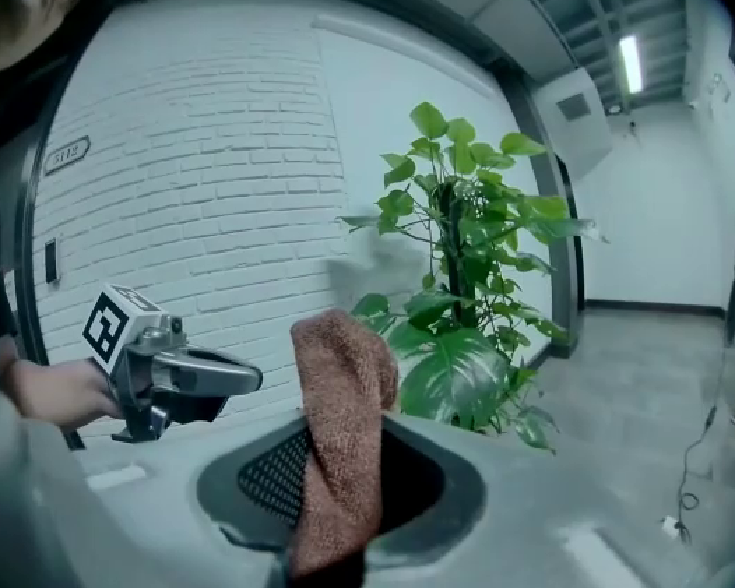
is pixel (x=189, y=449) further away than 0.019 meters from cam
Format: JSON

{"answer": true}

Estimate depth: pixel (x=241, y=201). Answer in metres. Format: JSON

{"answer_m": 0.626}

Pixel (x=274, y=377) is how far from the camera? Answer in metres. Format: JSON

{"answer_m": 0.684}

Between pixel (x=215, y=366) and pixel (x=208, y=239), what's closest to the camera? Format: JSON

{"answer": "pixel (x=215, y=366)"}

